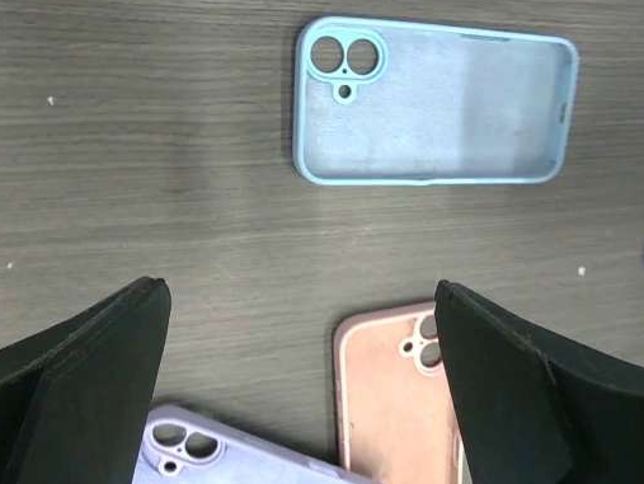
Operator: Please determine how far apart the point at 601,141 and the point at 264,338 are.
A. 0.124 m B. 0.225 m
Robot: B. 0.225 m
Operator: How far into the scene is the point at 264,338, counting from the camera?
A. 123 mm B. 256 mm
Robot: B. 256 mm
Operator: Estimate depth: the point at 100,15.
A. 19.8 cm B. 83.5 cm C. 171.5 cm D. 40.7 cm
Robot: A. 19.8 cm
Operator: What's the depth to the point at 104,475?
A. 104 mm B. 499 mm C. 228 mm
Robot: A. 104 mm
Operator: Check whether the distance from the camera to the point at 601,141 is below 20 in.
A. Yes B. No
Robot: A. Yes
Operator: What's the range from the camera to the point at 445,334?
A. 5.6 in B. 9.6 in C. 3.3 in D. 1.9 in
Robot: A. 5.6 in
